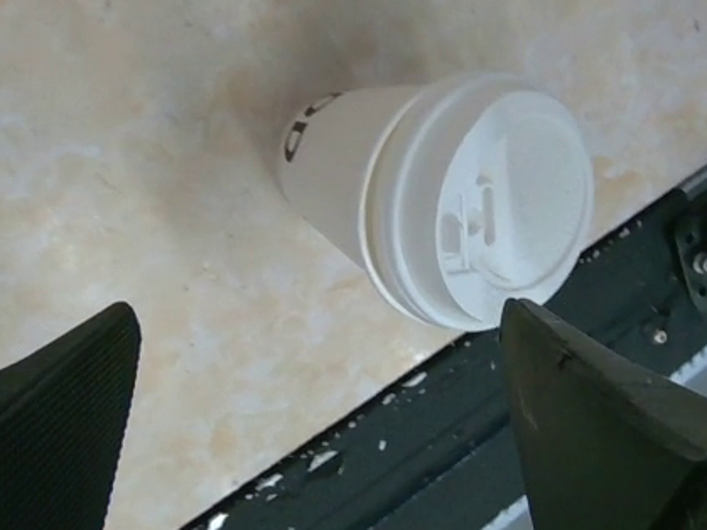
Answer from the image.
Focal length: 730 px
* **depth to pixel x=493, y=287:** 24.3 cm
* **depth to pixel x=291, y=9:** 31.6 cm
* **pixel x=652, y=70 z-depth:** 42.2 cm
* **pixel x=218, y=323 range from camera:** 34.1 cm
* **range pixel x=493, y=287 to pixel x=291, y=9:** 15.9 cm
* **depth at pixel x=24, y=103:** 27.8 cm
